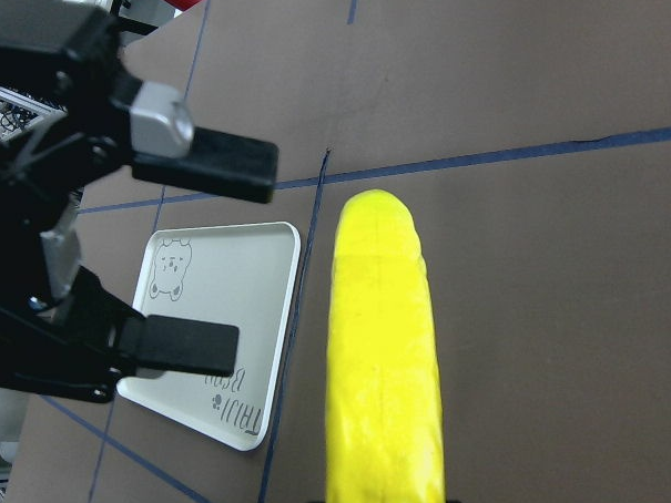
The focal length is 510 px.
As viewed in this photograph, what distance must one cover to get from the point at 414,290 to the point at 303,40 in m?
0.65

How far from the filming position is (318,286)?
56.5cm

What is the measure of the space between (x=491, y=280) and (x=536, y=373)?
0.08m

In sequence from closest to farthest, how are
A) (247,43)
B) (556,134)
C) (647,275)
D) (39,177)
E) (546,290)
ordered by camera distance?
(39,177) < (647,275) < (546,290) < (556,134) < (247,43)

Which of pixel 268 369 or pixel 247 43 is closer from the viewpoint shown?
pixel 268 369

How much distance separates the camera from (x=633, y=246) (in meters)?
0.36

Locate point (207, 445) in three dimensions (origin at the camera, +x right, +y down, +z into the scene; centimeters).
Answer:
(-15.7, 24.0, 63.0)

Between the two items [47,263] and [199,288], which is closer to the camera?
[47,263]

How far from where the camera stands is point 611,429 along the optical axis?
0.34 metres

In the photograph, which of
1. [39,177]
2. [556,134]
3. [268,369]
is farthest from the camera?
[268,369]

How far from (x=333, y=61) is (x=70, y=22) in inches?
20.19

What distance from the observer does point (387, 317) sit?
124 millimetres

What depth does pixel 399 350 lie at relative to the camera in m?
0.12

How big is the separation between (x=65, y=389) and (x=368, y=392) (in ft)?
0.66

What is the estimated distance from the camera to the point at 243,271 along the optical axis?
0.67m

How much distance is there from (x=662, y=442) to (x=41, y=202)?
0.37 metres

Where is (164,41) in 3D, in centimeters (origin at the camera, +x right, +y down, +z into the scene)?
(-35.1, -43.2, 105.7)

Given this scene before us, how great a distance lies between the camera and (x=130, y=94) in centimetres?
18.1

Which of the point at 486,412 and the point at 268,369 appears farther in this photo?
the point at 268,369

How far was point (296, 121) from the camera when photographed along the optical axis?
2.205ft

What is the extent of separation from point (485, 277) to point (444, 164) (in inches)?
4.80

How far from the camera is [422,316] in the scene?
0.410 ft

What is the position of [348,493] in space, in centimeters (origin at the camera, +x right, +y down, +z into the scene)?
(0.3, 5.1, 10.7)
